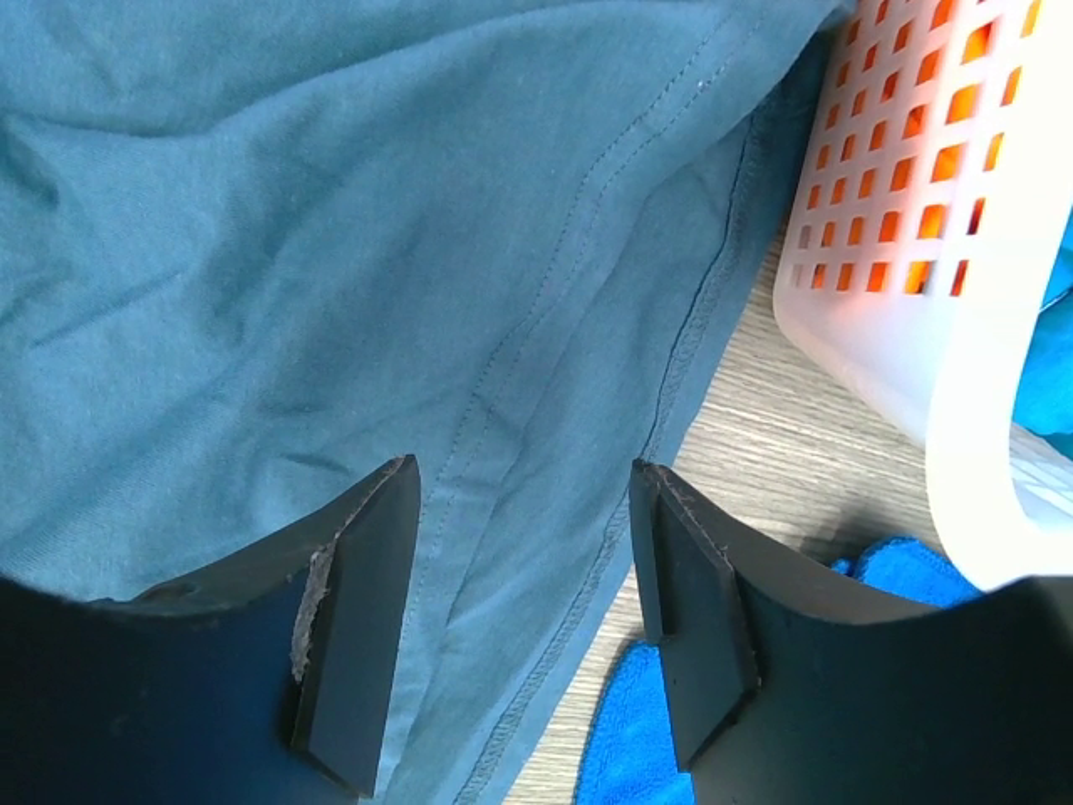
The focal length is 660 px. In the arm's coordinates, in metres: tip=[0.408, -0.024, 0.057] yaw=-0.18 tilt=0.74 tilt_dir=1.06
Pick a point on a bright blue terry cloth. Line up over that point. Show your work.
Bright blue terry cloth: pixel (627, 763)
Spot straight below the gripper: (489, 441)
Error right in the picture ≈ 0.049 m
Error up in the picture ≈ -0.117 m
Picture right, in the arm's axes = (cos(yaw), sin(yaw)) = (cos(-0.18), sin(-0.18)) = (0.984, -0.179)
Picture up, in the arm's axes = (-sin(yaw), cos(yaw)) = (0.179, 0.984)
Move = error right × picture right + error up × picture up = 0.049 × (0.984, -0.179) + (-0.117) × (0.179, 0.984) = (0.027, -0.124) m
New position = tip + move = (0.408, -0.024) + (0.027, -0.124) = (0.435, -0.148) m
Distance to move = √(0.027² + (-0.124)²) = 0.127 m
Lined up already (within 0.02 m)? 0.127 ≥ 0.02, so no
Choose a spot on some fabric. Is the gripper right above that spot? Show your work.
Fabric: pixel (319, 242)
Spot straight below the gripper: (489, 441)
Error right in the picture ≈ -0.043 m
Error up in the picture ≈ 0.053 m
Picture right, in the arm's axes = (cos(yaw), sin(yaw)) = (cos(-0.18), sin(-0.18)) = (0.984, -0.179)
Picture up, in the arm's axes = (-sin(yaw), cos(yaw)) = (0.179, 0.984)
Move = error right × picture right + error up × picture up = -0.043 × (0.984, -0.179) + 0.053 × (0.179, 0.984) = (-0.033, 0.060) m
New position = tip + move = (0.408, -0.024) + (-0.033, 0.060) = (0.375, 0.036) m
Distance to move = √((-0.033)² + 0.060²) = 0.068 m
Lined up (within 0.02 m)? 0.068 ≥ 0.02, so no
